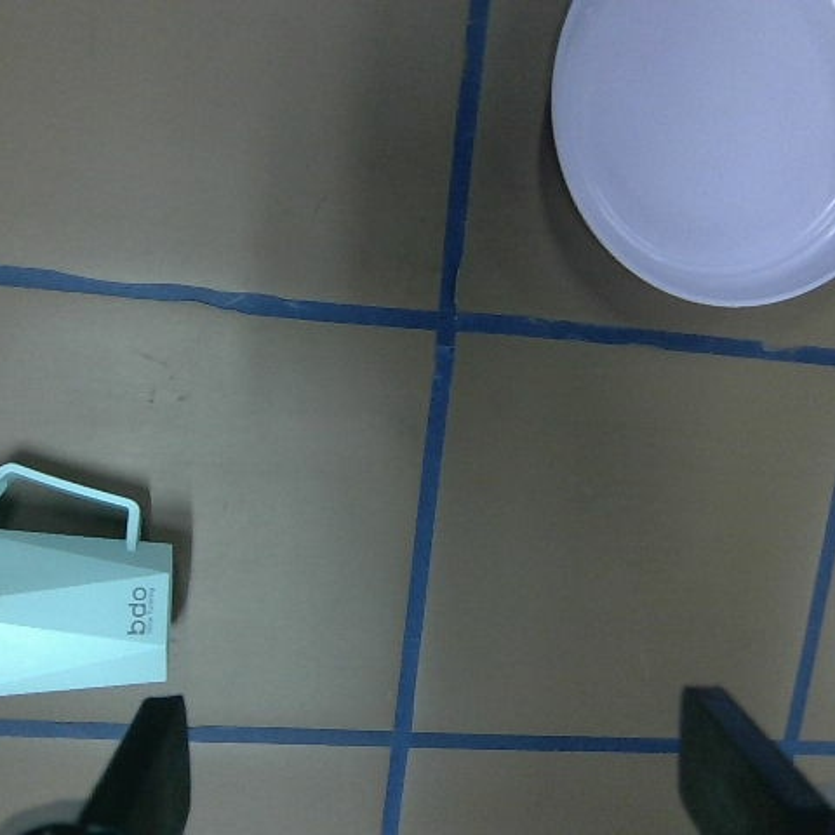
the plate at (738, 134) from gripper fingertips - 37 centimetres.
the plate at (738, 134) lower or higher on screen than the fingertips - Higher.
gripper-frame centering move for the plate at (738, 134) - 18 centimetres to the right / 17 centimetres up.
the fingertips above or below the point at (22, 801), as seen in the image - Above.
